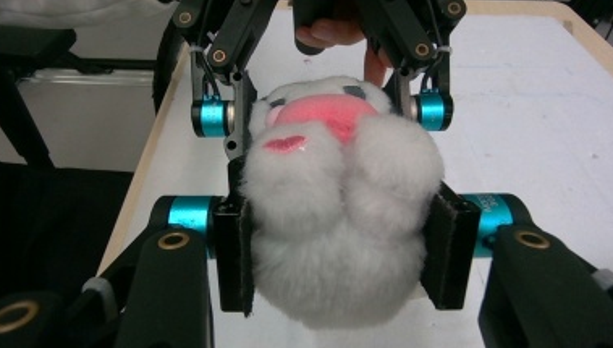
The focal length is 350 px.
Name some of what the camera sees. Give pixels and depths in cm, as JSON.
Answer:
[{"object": "plush toy", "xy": [338, 222], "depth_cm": 8.0}]

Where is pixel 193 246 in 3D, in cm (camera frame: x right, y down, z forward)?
(-2.2, 1.4, 6.6)

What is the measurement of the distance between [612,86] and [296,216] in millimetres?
497

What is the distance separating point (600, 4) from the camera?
1.104 meters

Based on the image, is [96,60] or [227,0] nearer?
[227,0]

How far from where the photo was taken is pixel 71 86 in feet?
4.780

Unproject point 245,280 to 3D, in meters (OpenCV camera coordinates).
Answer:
(-0.014, 0.024, 0.080)

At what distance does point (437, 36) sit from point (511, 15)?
0.521m

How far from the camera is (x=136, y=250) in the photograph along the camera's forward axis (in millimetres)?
74

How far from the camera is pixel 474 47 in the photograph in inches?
17.91

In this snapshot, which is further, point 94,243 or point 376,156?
point 94,243

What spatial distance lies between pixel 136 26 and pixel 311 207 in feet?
6.781

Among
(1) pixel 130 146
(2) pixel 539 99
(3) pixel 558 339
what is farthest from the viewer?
(1) pixel 130 146

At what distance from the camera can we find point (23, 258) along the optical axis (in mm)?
380

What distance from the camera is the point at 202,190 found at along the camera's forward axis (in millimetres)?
294

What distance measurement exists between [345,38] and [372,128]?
0.136m

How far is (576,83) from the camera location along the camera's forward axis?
0.412 metres

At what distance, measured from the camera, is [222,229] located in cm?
7.5
